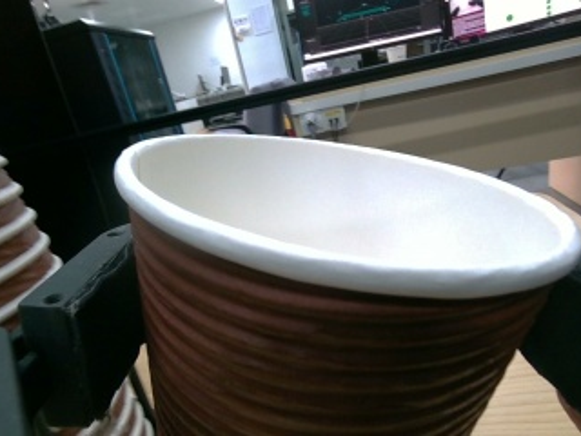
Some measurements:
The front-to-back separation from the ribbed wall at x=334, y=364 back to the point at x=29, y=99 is 1.21 metres.
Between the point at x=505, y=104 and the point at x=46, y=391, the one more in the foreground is the point at x=46, y=391.
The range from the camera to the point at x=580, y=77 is 1.34 metres.
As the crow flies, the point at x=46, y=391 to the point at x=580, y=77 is 1.72 metres.
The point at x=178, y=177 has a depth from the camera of 0.09 metres.
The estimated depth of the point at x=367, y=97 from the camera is 1.43 metres.
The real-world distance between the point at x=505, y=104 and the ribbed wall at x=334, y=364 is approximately 1.61 metres.
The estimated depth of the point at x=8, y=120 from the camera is 1.29 metres.
